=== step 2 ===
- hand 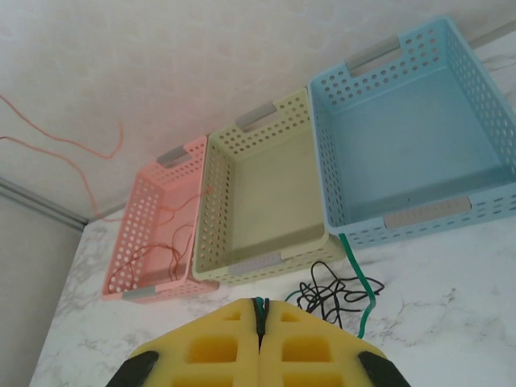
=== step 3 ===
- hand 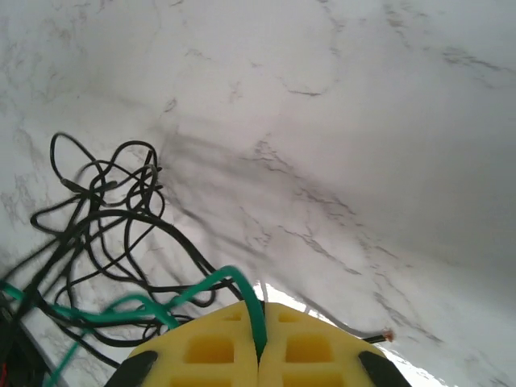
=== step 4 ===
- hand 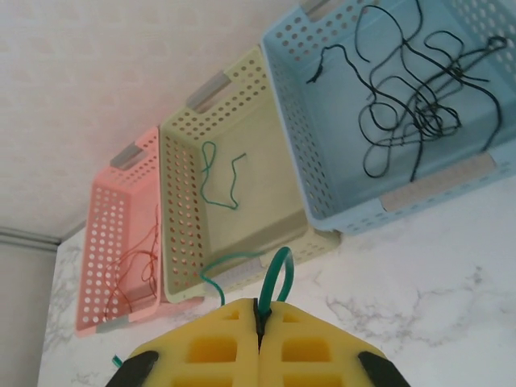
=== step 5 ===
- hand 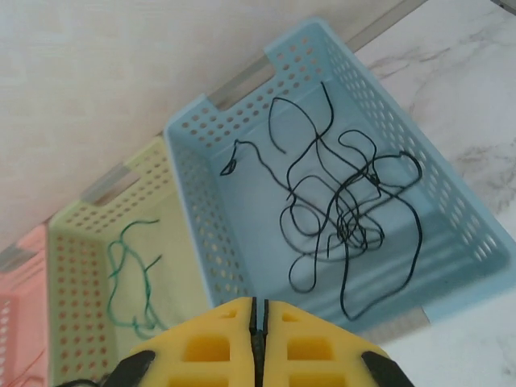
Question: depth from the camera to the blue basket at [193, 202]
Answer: 328 mm

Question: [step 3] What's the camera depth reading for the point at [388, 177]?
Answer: 137 mm

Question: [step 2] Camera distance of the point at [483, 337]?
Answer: 308 mm

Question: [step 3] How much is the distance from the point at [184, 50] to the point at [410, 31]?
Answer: 143 mm

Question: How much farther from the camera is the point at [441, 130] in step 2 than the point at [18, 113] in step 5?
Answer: 108 mm

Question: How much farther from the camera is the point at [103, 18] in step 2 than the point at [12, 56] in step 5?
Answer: 176 mm

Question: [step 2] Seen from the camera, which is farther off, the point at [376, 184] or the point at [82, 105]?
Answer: the point at [82, 105]

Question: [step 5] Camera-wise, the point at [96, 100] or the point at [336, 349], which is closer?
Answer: the point at [336, 349]

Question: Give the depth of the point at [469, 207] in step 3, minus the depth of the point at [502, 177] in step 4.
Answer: -155 mm

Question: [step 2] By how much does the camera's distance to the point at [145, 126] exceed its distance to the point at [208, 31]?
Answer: 157 mm

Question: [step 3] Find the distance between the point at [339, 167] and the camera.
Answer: 150 mm

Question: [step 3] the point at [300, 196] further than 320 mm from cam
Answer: no

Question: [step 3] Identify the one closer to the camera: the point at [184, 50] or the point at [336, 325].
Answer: the point at [336, 325]

